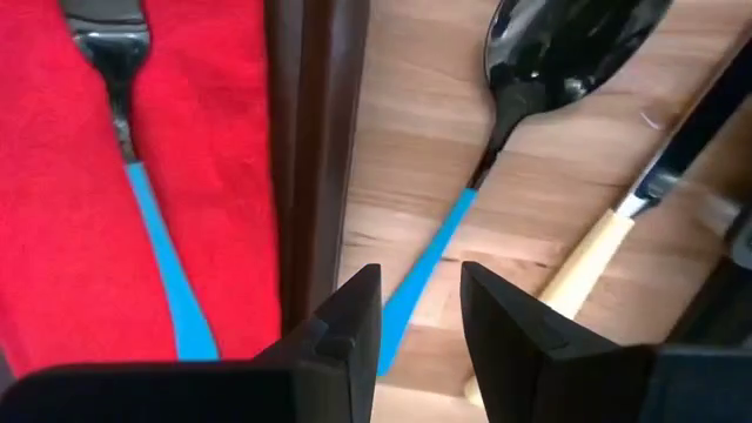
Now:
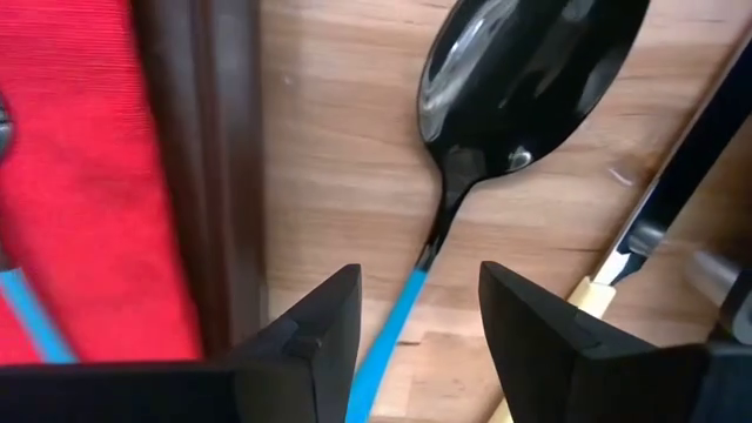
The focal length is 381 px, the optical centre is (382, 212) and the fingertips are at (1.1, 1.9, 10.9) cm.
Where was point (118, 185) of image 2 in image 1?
[231, 94]
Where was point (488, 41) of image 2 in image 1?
out of view
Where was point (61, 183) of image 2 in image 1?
[185, 92]
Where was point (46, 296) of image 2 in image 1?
[159, 190]
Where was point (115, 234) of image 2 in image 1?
[224, 138]
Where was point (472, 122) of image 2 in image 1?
[529, 62]
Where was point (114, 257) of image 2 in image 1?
[221, 158]
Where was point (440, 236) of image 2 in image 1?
[488, 164]
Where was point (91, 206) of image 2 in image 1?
[207, 112]
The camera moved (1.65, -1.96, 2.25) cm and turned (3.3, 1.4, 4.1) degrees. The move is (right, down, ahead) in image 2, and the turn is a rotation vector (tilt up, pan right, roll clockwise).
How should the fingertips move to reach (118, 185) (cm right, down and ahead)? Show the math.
Same point in image 1: (231, 94)
Lens distortion: small
Corrected for the turn = (231, 94) rotated by (-3.3, -1.4, -4.1) degrees = (215, 128)
Shift in x = 215 - 118 = 97 px
Pixels from centre = 215 - 382 = -167 px
Depth = (focal length × move right - pixels from centre × move ahead) / shift = (381 × 1.65 - (-167) × 2.25) / 97 = (628.65 - (-375.75)) / 97 = 1004.4 / 97 = 10.4 cm
Right of the camera ≈ -7.4 cm
Down from the camera ≈ -0.7 cm
From the fingertips = (right, down, depth) - fingertips = (-7.4, -0.7, 10.4) - (1.1, 1.9, 10.9) = (-8.5, -2.6, -0.5) cm
Between the fingers? no
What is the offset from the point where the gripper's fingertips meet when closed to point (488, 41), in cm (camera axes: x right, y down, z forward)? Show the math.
Same point in image 1: out of view, so can't triangulate
Depth ≈ 9.0 cm
Right of the camera = (x - centre x) × depth / focal length = (488 - 382) × 9.0 / 381 = 2.5 cm
Down from the camera = (y - centre y) × depth / focal length = (41 - 212) × 9.0 / 381 = -4.0 cm
From the fingertips = (right, down, depth) - fingertips = (2.5, -4.0, 9.0) - (1.1, 1.9, 10.9) = (1.4, -5.9, -1.9) cm
Between the fingers? no
